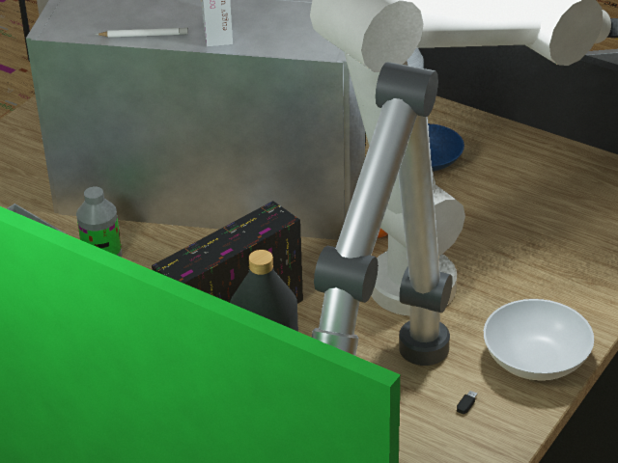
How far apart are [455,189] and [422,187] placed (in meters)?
0.597

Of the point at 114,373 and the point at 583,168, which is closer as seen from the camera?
the point at 114,373

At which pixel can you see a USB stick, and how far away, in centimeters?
(466, 402), 214.1 centimeters

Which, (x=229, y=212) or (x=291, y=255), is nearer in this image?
(x=291, y=255)

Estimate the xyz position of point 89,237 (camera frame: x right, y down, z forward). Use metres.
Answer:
(-0.342, 0.010, 2.372)

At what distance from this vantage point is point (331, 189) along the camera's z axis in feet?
7.834

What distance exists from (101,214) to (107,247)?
0.198 ft

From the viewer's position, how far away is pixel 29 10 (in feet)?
15.707

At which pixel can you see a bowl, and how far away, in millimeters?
(538, 339), 2248 millimeters

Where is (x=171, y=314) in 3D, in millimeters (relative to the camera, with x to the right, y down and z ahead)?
(-148, 90, 1641)

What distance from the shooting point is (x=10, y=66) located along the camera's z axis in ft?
14.867

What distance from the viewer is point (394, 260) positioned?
2.283 metres

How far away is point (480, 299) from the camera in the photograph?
2328 millimetres

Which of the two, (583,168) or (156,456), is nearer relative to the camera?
(156,456)

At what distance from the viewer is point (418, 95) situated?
1.810 m

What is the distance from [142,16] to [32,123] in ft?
1.526

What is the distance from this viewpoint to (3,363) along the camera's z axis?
6.224ft

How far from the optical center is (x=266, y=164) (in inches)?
93.67

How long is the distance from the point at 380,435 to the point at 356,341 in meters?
0.272
